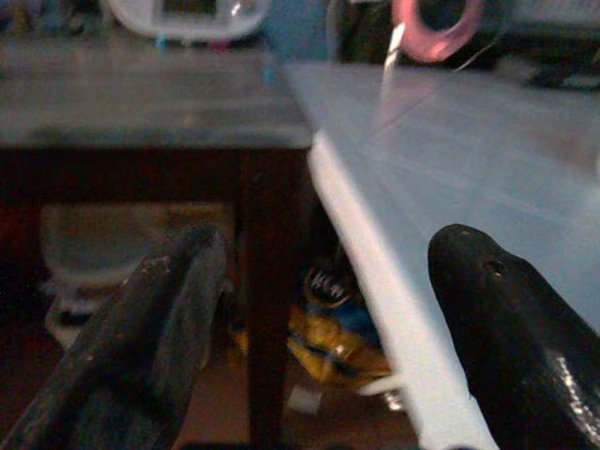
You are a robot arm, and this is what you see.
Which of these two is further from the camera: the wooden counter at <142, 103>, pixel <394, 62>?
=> Pixel <394, 62>.
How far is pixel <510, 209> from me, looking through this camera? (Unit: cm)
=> Roughly 24.4cm.
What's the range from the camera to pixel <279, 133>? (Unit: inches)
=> Roughly 14.2in.
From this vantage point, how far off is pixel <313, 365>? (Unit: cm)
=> Roughly 81.9cm.
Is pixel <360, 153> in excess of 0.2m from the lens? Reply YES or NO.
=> YES.
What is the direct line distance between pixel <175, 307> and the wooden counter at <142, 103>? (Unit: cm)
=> Roughly 39.5cm.
